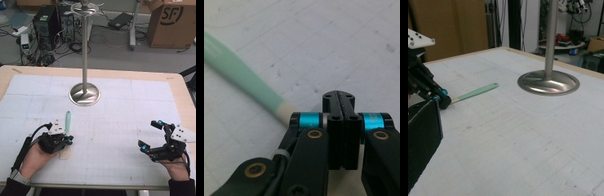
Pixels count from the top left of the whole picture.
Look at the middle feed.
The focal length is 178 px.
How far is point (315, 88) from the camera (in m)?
0.125
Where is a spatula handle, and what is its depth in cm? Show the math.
Position in the image: (231, 68)
Opposite edges: (231, 82), (245, 64)
Span in pixels = √((245 - 231)² + (82 - 64)²) = 23 px
Physical span ≈ 1.6 cm
Distance = focal length × physical span / span in pixels = 178 × 1.6 / 23 = 12.4 cm
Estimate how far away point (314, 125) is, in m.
0.080
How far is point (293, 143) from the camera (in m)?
0.072
